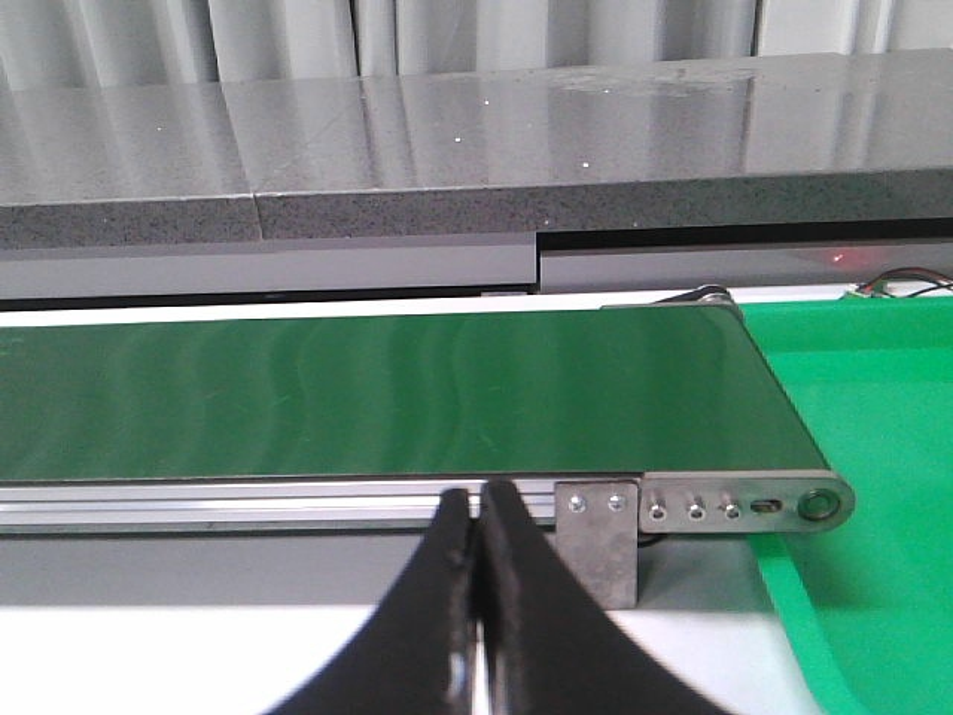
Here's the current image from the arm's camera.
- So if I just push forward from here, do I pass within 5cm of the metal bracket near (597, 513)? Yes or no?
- No
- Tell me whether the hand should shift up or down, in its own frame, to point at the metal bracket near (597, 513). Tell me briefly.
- Go down.
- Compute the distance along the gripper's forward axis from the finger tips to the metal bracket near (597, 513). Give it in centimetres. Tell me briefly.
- 15.7cm in the pointing direction.
